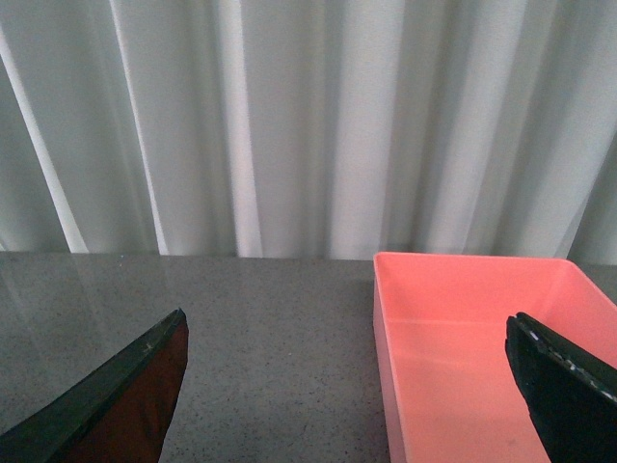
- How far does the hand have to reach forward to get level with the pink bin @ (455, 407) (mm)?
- 189 mm
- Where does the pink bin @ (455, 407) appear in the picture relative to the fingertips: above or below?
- below
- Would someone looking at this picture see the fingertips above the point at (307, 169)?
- no
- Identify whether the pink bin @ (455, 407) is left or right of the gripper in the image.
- right
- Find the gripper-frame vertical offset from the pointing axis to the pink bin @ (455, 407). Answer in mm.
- down by 298 mm
